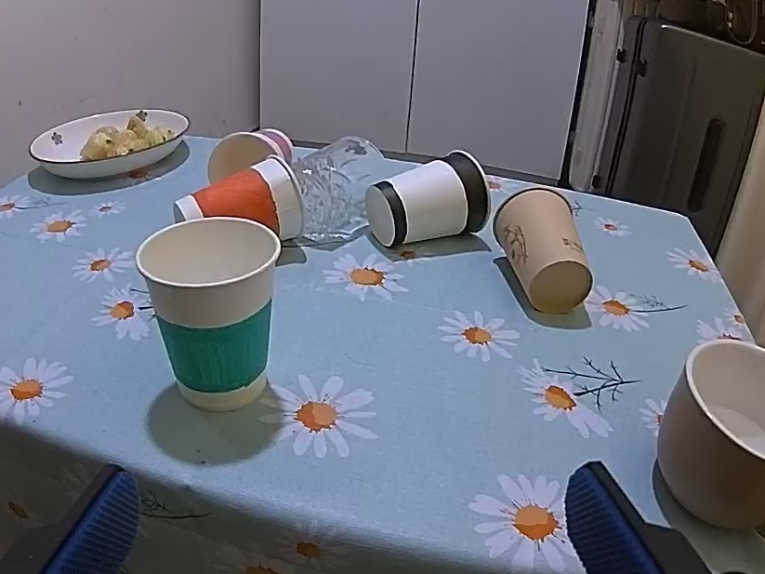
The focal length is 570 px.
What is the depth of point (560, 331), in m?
0.40
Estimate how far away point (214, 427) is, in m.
0.31
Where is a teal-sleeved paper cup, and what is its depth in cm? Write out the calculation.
Position in the image: (207, 258)
Opposite edges: (192, 403), (212, 216)
Size in the image = √((212 - 192)² + (403 - 216)²) = 188 px
Actual size ≈ 10.6 cm
Distance from the camera = focal length · actual size / size in the image = 570 · 10.6 / 188 = 32.1 cm
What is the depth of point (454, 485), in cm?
28.1
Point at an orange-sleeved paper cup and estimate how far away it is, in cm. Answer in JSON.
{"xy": [264, 194], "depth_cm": 43.0}
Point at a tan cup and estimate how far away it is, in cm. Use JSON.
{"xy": [739, 455], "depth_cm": 21.2}
